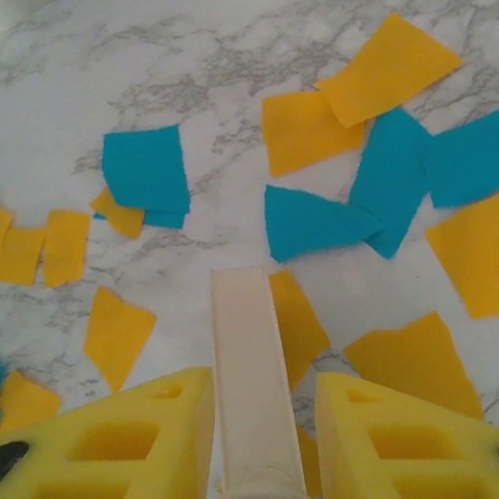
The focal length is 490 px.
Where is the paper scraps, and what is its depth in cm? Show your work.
Location: (394, 183)
Edge pixels: (358, 171), (425, 193)
Apparent size = √((425 - 358)² + (193 - 171)²) = 71 px
Real size ≈ 3.6 cm
Depth = focal length × real size / apparent size = 490 × 3.6 / 71 = 24.8 cm
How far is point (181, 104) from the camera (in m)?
0.323
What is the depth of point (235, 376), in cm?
15.3
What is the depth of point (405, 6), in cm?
27.0
